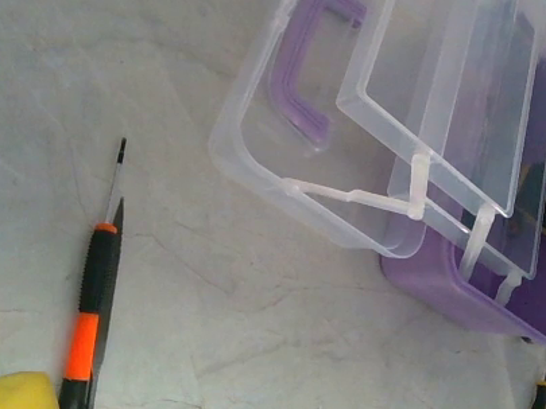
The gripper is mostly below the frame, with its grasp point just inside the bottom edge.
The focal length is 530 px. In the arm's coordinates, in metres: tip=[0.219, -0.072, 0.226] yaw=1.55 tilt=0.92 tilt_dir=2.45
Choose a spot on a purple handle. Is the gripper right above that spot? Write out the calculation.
Purple handle: at (291, 58)
Spot straight below the gripper: (25, 349)
Error right in the picture: about 0.155 m
Error up in the picture: about 0.196 m
Picture right, in the arm's axes = (cos(yaw), sin(yaw)) = (cos(1.55), sin(1.55)) = (0.021, 1.000)
Picture up, in the arm's axes = (-sin(yaw), cos(yaw)) = (-1.000, 0.021)
Move = error right * picture right + error up * picture up = 0.155 * (0.021, 1.000) + 0.196 * (-1.000, 0.021) = (-0.193, 0.159) m
New position = tip + move = (0.219, -0.072) + (-0.193, 0.159) = (0.026, 0.087) m
Distance to move = sqrt((-0.193)^2 + 0.159^2) = 0.250 m
Lined up (within 0.02 m)? 0.250 >= 0.02, so no
